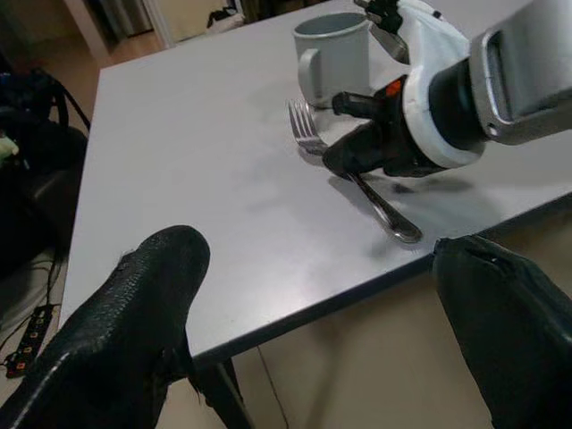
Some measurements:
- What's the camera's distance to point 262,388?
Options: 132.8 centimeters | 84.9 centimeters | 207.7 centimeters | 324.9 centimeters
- 84.9 centimeters
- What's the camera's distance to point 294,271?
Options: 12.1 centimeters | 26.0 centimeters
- 26.0 centimeters
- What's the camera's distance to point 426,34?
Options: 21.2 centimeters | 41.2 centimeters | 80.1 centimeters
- 21.2 centimeters
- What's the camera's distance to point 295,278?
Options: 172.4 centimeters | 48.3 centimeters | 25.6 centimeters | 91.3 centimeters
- 25.6 centimeters
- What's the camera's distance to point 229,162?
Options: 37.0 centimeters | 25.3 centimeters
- 37.0 centimeters
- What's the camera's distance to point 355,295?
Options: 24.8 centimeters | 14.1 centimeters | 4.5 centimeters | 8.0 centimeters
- 24.8 centimeters
